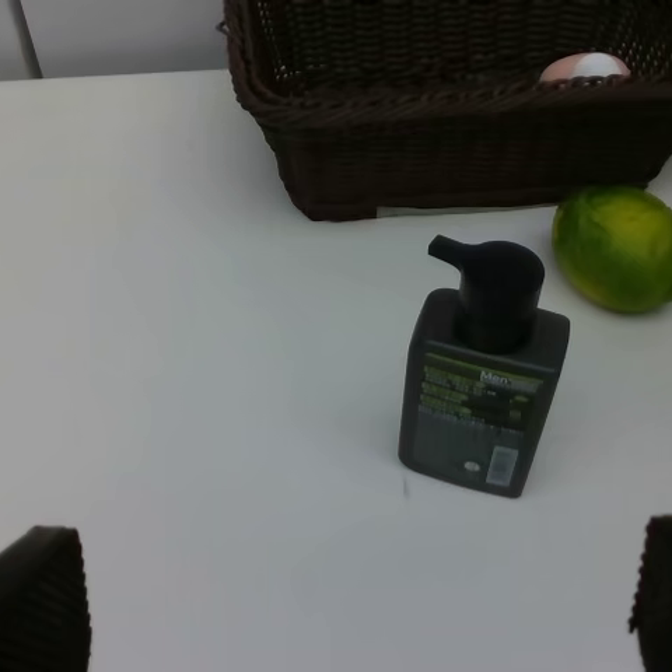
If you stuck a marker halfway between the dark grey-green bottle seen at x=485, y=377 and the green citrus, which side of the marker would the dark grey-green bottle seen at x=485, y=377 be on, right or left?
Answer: Left.
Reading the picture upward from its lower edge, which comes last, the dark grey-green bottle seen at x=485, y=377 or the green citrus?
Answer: The green citrus.
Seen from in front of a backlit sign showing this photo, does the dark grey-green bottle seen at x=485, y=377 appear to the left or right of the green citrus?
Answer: Left.
